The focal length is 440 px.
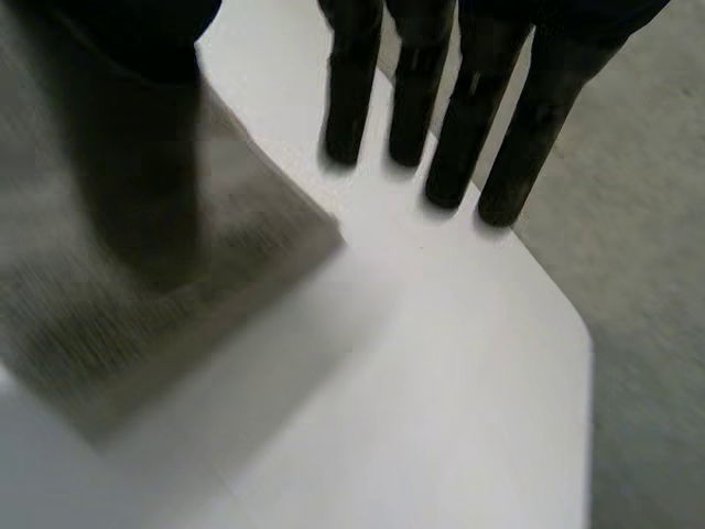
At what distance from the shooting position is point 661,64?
0.486 meters

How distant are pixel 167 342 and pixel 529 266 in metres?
0.507

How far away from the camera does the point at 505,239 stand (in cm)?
57.2

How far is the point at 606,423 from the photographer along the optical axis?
0.656 meters

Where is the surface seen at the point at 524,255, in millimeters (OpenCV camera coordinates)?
(242, -8, 594)

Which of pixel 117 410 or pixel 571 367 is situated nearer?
pixel 117 410

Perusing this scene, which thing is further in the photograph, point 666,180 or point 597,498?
point 597,498

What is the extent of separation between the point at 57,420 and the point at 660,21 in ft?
2.090

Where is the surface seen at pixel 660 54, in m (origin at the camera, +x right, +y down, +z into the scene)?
(0.351, -0.232, 0.484)

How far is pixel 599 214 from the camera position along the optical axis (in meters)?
0.568

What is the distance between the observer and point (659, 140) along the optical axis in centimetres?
51.1

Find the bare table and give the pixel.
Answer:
(419, 386)

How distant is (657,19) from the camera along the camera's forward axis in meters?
0.475

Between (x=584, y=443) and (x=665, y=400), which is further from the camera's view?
(x=665, y=400)

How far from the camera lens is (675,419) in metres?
0.605

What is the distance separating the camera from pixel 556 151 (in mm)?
566

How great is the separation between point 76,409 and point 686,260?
0.648 meters

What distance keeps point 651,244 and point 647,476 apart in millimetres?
369
